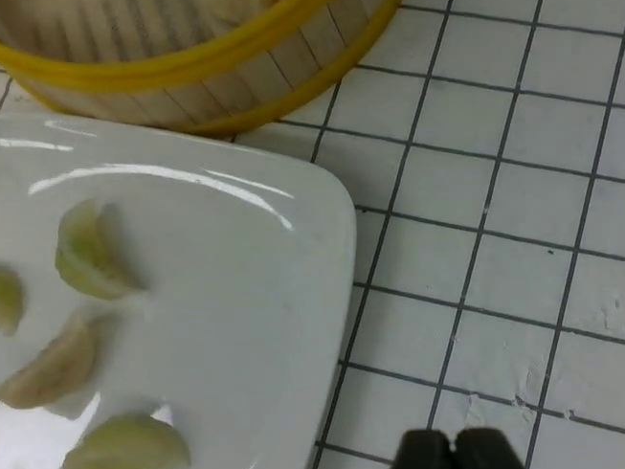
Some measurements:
how far away is the surface at (50, 202) from the camera in this shot
Give it in centimeters. Round it. -> 48 cm.
Using depth, how far is the surface at (84, 405) from the surface at (434, 303)? Give it in centimeters. Round it. -> 18 cm.
Which is at a greater distance from the camera, the surface at (140, 163) or the surface at (567, 301)? -> The surface at (140, 163).
Camera distance of the surface at (506, 314)? Give it in centimeters. Round it. -> 40 cm.
